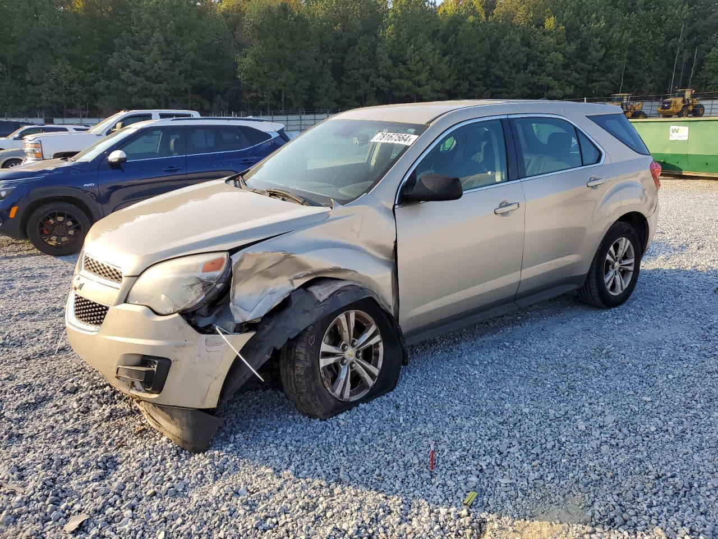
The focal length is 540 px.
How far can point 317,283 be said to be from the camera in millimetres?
3184

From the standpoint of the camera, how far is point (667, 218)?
9.49 m

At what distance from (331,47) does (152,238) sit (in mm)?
65690

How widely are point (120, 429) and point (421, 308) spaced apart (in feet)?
6.62

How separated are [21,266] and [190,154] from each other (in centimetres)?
290

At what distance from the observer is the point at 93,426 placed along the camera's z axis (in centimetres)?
325

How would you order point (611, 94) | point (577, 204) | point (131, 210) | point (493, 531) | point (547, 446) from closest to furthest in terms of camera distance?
1. point (493, 531)
2. point (547, 446)
3. point (131, 210)
4. point (577, 204)
5. point (611, 94)

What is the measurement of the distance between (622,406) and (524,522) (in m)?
1.34

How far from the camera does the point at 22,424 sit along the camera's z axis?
328 cm

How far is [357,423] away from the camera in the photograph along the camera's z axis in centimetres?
329

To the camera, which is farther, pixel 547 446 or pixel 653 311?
pixel 653 311

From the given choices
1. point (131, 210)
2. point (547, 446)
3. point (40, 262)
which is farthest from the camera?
point (40, 262)

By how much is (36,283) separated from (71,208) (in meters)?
1.80

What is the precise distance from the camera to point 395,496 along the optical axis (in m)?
2.70

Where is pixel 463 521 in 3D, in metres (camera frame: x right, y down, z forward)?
(0.49, 1.18, 2.54)

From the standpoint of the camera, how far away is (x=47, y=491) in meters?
2.71

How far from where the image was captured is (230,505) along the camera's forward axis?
8.64 feet

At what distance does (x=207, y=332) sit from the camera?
286 centimetres

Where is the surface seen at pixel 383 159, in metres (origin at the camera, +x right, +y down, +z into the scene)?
(0.17, -0.75, 3.70)

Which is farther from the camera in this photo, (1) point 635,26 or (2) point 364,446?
(1) point 635,26

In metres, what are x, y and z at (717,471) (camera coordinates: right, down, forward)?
(1.87, 1.05, 2.83)

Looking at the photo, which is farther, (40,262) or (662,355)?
(40,262)

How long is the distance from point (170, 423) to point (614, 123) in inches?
183
